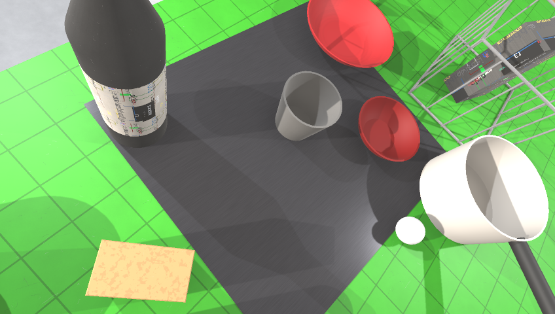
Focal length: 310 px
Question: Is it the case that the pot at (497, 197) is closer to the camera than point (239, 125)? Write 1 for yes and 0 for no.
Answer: 0

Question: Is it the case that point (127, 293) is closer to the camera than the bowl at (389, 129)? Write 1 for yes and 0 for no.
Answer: 1

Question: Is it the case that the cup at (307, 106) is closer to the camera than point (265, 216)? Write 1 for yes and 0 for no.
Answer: 0

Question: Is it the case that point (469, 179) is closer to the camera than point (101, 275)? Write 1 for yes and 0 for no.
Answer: 0

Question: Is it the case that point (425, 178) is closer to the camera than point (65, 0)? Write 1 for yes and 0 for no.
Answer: 1

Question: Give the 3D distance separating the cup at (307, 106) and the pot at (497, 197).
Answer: I'd say 40.0 cm.

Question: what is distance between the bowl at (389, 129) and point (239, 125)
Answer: It comes to 27.8 cm.

